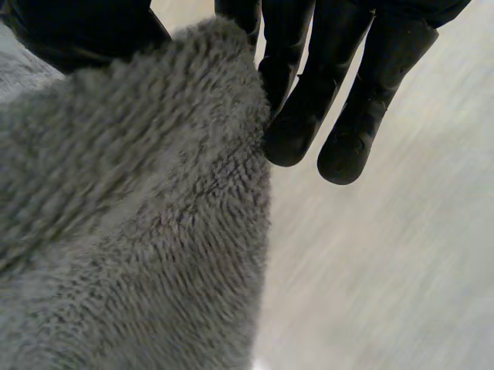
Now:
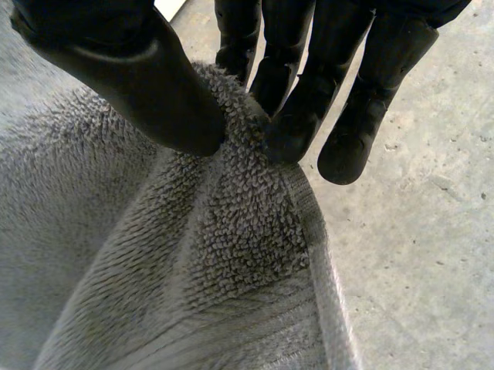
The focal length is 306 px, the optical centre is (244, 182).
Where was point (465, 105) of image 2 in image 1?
[466, 45]
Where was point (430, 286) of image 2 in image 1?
[466, 243]
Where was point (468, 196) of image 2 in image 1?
[488, 138]
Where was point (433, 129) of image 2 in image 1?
[436, 74]
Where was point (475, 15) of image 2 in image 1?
out of view
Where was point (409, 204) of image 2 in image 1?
[426, 157]
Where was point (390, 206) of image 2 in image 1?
[405, 163]
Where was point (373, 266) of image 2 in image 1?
[397, 232]
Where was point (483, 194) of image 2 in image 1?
out of view
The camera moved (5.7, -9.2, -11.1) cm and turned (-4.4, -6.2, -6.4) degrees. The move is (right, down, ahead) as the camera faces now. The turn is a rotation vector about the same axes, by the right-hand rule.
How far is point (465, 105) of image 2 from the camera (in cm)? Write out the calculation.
In image 1: (466, 45)
Lens distortion: small
With the camera's turn undone = (466, 45) rotated by (4.4, 6.2, 6.4) degrees = (549, 32)
Disparity in x = 549 − 465 = 84 px
Pixels from centre = 549 − 244 = 305 px
Depth = (focal length × move right − pixels from centre × move ahead) / disparity = (306 × 5.7 − 305 × (-11.1)) / 84 = (1744.2 − (-3385.5)) / 84 = 5129.7 / 84 = 61.1 cm
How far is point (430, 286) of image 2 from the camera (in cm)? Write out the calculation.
In image 1: (466, 243)
Lens distortion: small
With the camera's turn undone = (466, 243) rotated by (4.4, 6.2, 6.4) degrees = (509, 251)
Disparity in x = 509 − 430 = 79 px
Pixels from centre = 509 − 244 = 265 px
Depth = (focal length × move right − pixels from centre × move ahead) / disparity = (306 × 5.7 − 265 × (-11.1)) / 79 = (1744.2 − (-2941.5)) / 79 = 4685.7 / 79 = 59.3 cm
